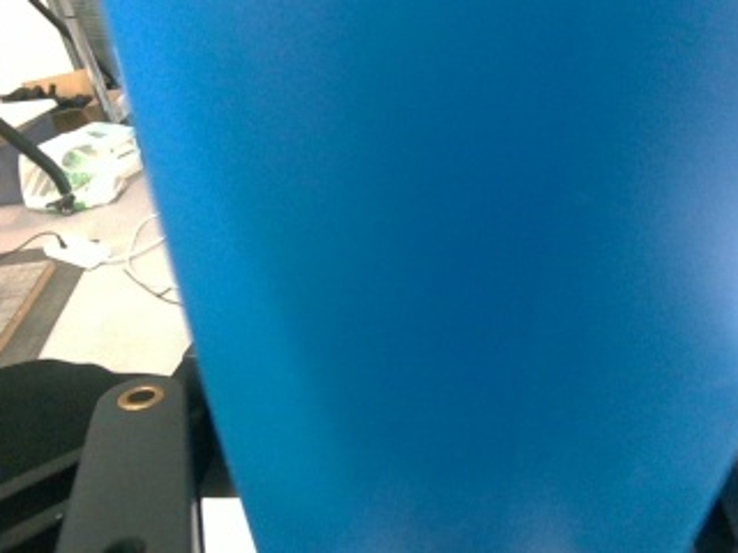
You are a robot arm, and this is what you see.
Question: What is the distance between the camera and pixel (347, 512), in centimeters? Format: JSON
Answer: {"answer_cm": 6.5}

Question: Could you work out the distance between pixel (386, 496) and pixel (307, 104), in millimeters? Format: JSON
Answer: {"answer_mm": 48}

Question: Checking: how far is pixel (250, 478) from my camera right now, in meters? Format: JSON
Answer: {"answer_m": 0.070}

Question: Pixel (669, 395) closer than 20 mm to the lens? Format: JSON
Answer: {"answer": false}

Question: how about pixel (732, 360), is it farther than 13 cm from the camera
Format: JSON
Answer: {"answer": false}

